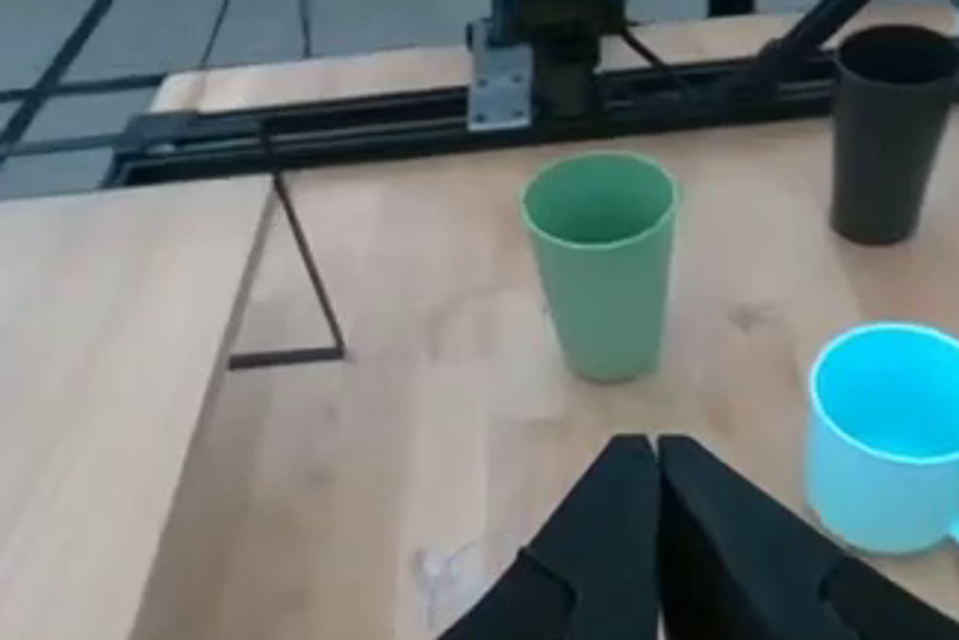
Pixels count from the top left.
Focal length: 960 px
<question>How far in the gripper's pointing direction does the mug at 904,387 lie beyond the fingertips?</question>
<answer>0.348 m.</answer>
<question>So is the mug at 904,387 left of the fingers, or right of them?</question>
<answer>Right.</answer>
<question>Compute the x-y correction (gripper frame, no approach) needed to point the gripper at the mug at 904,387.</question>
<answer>Right by 0.160 m; down by 0.143 m.</answer>
